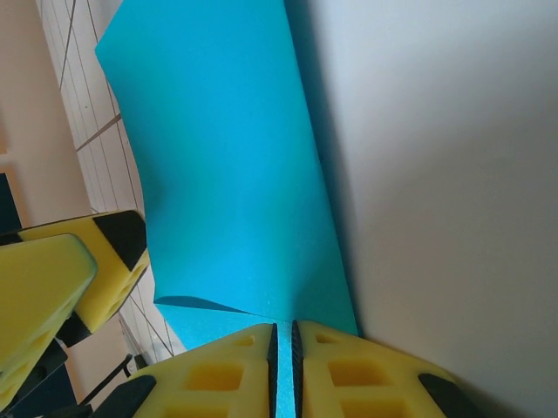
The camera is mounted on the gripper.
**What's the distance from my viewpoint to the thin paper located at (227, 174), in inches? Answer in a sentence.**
The z-distance from the camera to the thin paper located at (227, 174) is 4 inches.

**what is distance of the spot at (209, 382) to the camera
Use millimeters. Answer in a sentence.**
The z-distance from the camera to the spot at (209, 382) is 72 millimeters.

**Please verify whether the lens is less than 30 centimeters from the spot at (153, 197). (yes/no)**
Yes.

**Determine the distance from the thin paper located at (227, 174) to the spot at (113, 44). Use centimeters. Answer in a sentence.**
The Euclidean distance from the thin paper located at (227, 174) to the spot at (113, 44) measures 7 centimeters.

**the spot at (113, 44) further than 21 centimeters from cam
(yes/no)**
No.

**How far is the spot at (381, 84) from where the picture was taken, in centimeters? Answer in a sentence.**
From the lens, the spot at (381, 84) is about 6 centimeters away.

